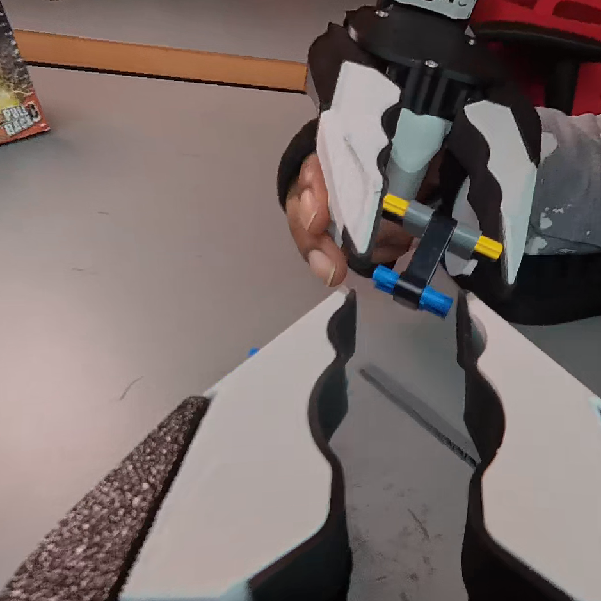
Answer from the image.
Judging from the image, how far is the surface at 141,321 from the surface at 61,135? ~11.5 inches
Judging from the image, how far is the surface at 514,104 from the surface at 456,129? ~1.4 inches
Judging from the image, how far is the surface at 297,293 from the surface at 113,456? ~6.0 inches
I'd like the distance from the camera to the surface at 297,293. ~14.2 inches
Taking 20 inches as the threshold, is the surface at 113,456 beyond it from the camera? no
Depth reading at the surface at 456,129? ~8.3 inches
